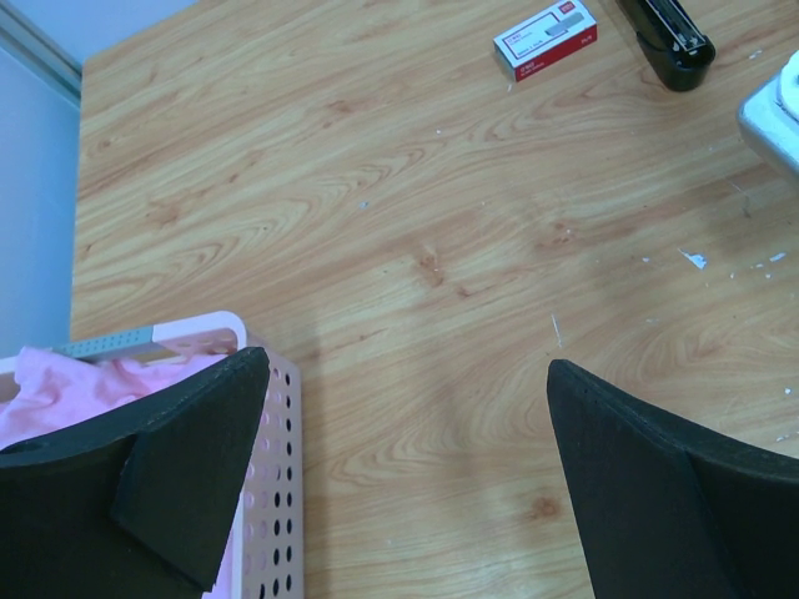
distance from camera to the pink perforated basket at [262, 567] - 25.2 centimetres.
the small red-and-white rectangular box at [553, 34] left/right from fingers - Right: 10.5 centimetres.
distance camera to the small red-and-white rectangular box - 36.6 centimetres.
lateral gap from the jaws to the pink perforated basket - Left: 7.4 centimetres.
